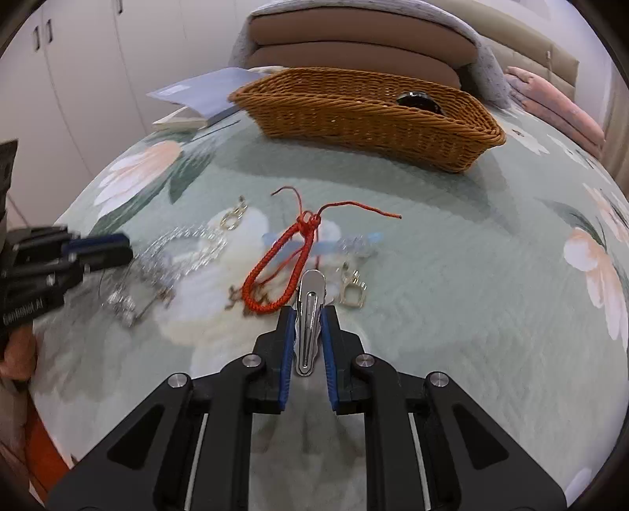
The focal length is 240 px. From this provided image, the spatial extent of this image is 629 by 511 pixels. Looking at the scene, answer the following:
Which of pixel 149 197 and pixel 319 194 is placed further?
pixel 149 197

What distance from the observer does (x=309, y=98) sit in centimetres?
18.2

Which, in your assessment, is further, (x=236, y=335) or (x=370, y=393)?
(x=236, y=335)

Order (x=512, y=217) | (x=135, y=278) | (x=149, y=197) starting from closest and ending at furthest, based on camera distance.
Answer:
(x=135, y=278) → (x=512, y=217) → (x=149, y=197)

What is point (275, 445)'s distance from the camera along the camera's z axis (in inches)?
3.32

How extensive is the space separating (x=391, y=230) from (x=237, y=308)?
0.113 meters

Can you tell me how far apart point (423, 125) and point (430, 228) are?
3.47 inches

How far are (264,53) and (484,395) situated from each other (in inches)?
32.50

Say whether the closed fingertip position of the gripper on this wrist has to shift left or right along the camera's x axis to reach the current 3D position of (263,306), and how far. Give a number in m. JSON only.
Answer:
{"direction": "left", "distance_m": 0.025}

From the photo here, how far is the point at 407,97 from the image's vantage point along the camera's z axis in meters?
0.209

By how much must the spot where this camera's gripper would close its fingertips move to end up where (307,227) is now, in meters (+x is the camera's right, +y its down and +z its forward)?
(0.000, -0.050, 0.008)

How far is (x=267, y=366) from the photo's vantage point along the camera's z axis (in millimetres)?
78

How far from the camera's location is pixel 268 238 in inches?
6.41

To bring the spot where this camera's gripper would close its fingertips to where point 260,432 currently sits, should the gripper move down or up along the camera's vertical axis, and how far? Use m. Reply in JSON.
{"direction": "down", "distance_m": 0.047}

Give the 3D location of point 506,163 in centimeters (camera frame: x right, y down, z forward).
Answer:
(27.7, -12.2, 23.3)

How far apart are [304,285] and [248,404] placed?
74mm

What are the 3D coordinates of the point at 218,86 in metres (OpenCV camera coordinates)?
(-0.169, -0.318, 0.366)

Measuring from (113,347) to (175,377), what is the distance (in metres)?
0.099

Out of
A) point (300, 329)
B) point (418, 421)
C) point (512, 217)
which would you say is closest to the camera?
point (418, 421)

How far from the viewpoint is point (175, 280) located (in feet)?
0.474

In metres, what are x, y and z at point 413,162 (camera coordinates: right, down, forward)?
(0.108, -0.090, 0.217)

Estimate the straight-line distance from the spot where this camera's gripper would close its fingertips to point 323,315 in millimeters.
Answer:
18

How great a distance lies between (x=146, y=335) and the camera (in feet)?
0.392

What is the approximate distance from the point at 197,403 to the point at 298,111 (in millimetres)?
234

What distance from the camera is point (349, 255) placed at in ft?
0.493

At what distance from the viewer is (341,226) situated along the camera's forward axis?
16.6 cm

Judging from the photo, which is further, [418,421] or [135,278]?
[135,278]
